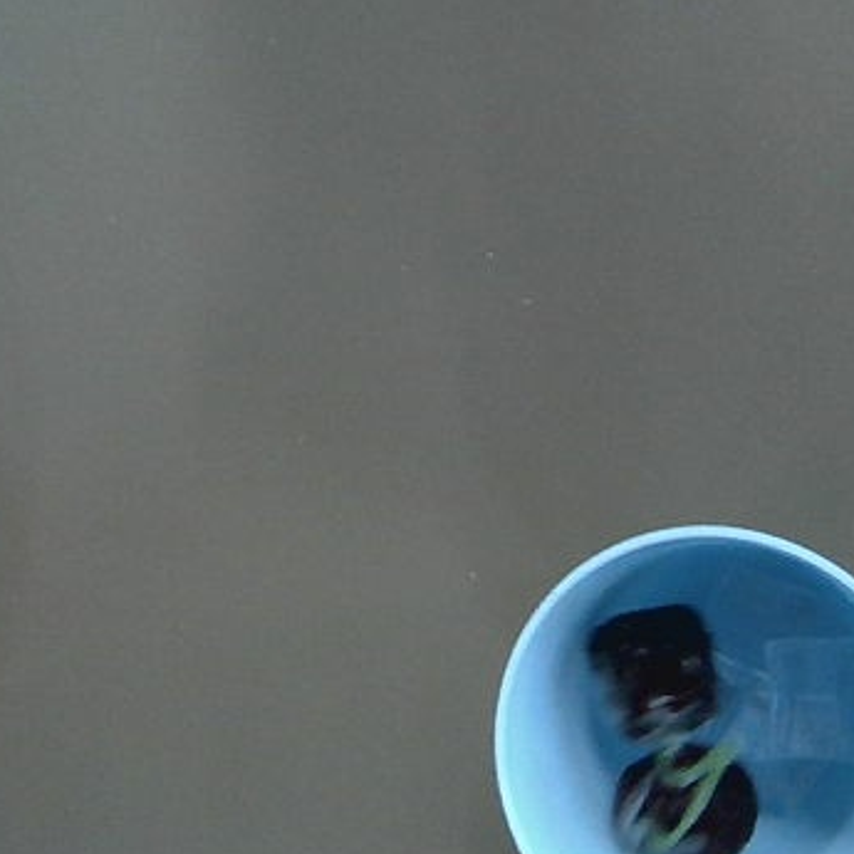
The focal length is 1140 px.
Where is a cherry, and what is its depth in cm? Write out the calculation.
Location: (659, 689)
Edge pixels: (641, 608), (670, 737)
Apparent size = √((670 − 641)² + (737 − 608)²) = 132 px
Real size ≈ 2.7 cm
Depth = focal length × real size ÷ apparent size = 1140 × 2.7 ÷ 132 = 23.3 cm
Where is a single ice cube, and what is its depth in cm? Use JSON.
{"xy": [825, 714], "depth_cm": 24.0}
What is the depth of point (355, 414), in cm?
30.6
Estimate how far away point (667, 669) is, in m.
0.245
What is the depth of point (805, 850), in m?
0.229
